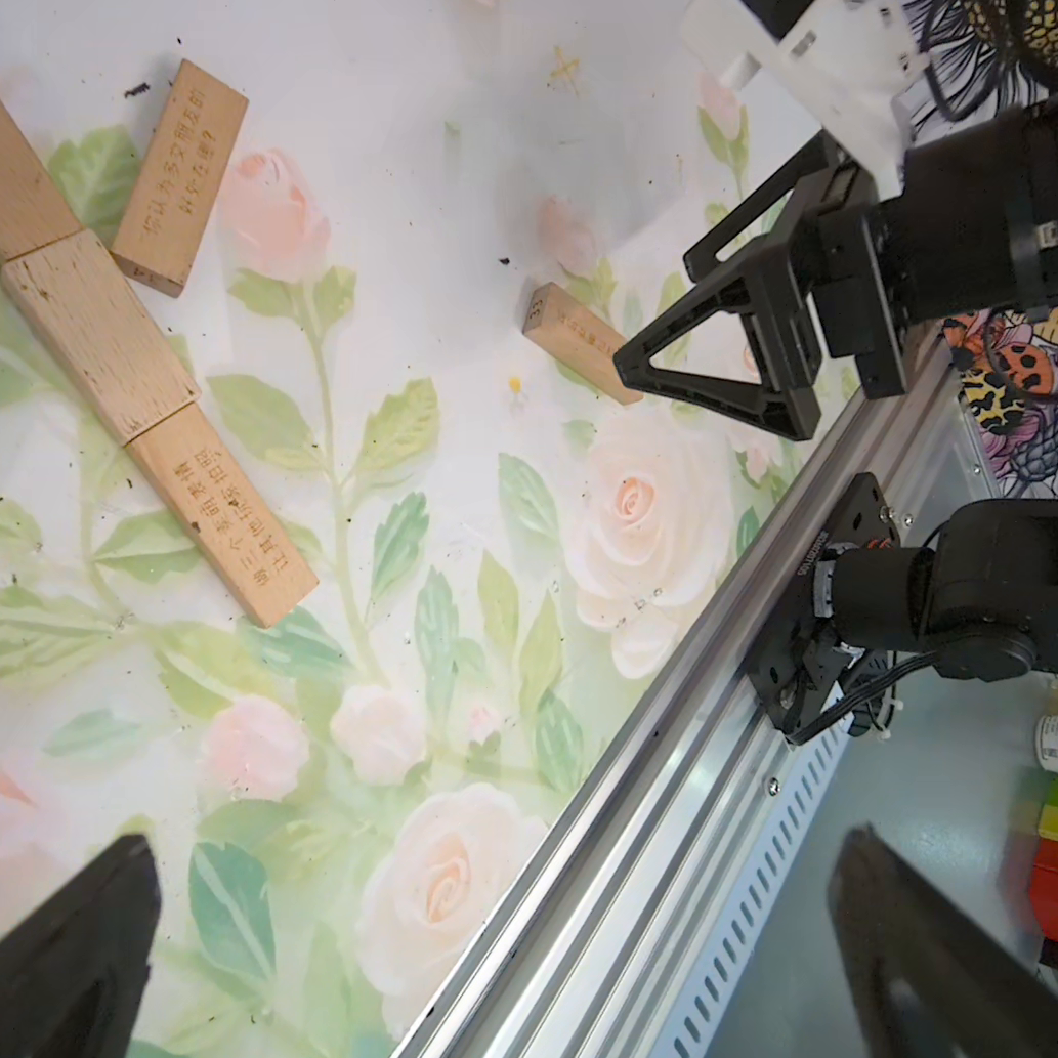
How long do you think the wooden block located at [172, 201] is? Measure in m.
0.078 metres
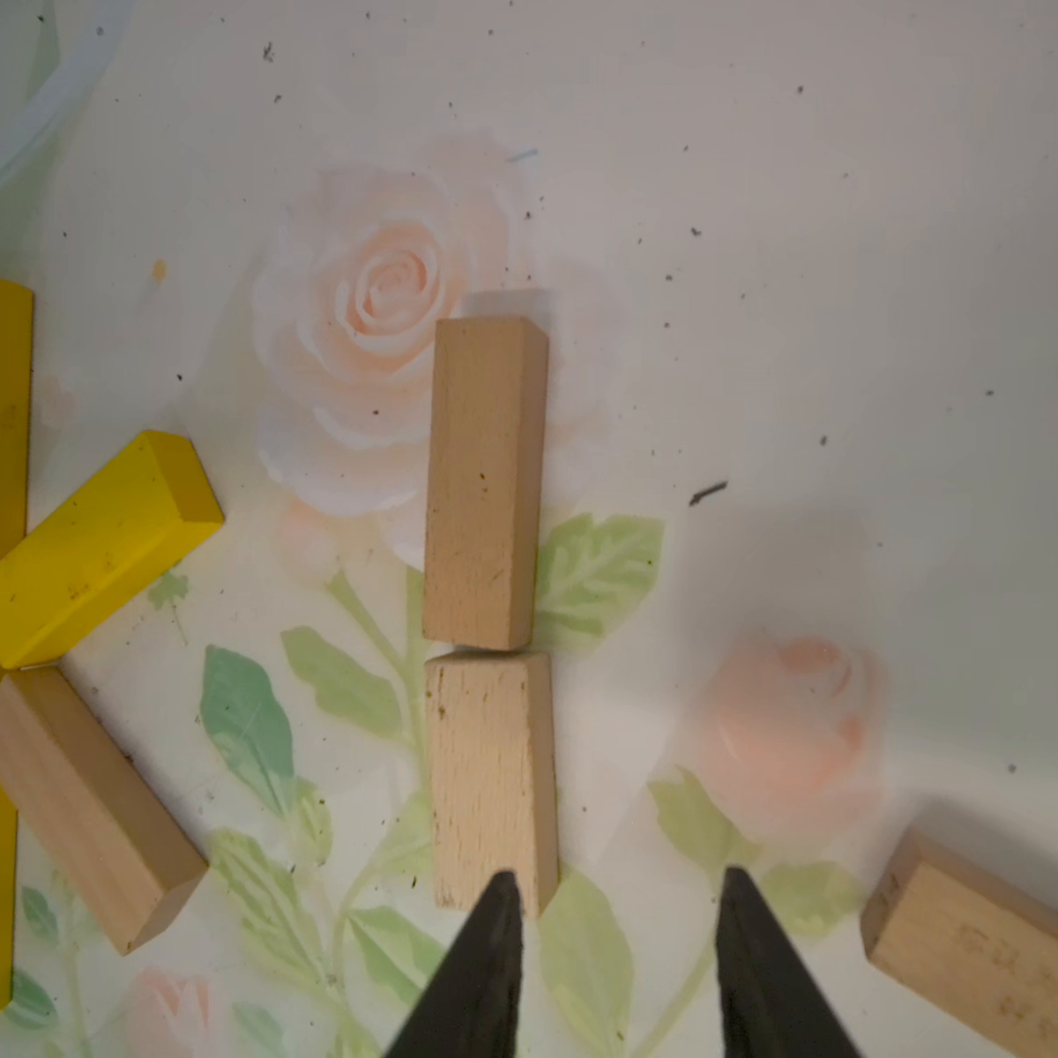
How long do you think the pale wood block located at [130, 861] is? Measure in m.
0.092 metres
